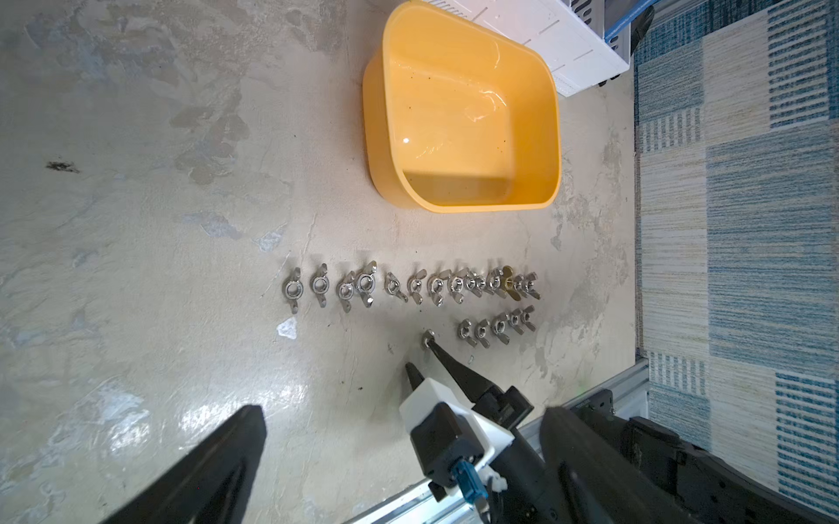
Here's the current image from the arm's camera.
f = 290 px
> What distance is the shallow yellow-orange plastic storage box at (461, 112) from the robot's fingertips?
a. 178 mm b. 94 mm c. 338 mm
c.
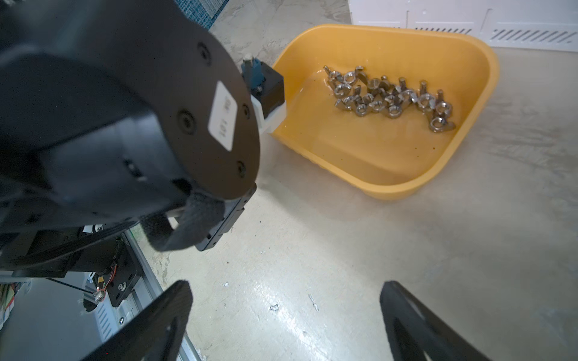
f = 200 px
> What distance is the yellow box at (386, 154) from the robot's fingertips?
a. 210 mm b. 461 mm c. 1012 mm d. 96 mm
a.
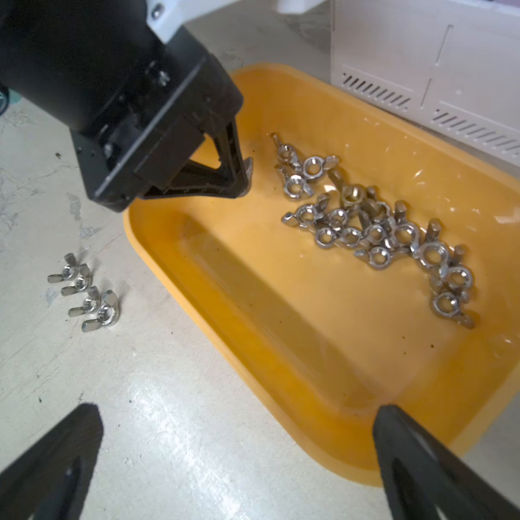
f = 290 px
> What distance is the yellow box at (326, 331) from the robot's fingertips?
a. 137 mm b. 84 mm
a.
